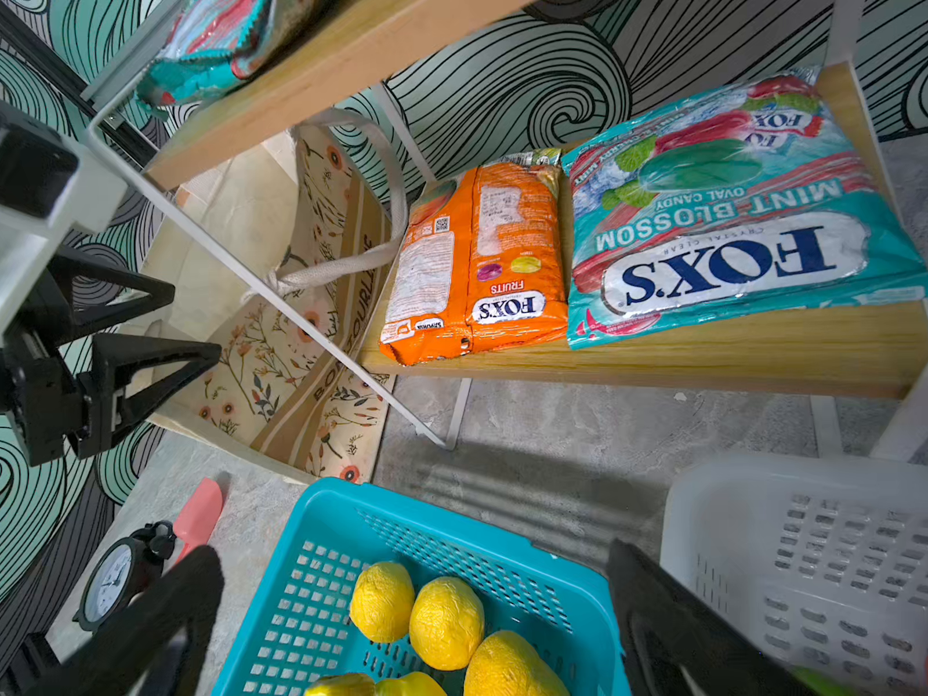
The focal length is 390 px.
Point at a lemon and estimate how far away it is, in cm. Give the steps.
Position in the image: (446, 619)
Edges: (410, 619), (483, 628)
Span in pixels = √((483 - 410)² + (628 - 619)²) = 74 px
True span ≈ 5.4 cm
Depth = focal length × true span / span in pixels = 390 × 5.4 / 74 = 28.5 cm
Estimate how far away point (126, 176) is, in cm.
18.4
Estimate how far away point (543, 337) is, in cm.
22.6
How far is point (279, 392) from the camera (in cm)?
39.4
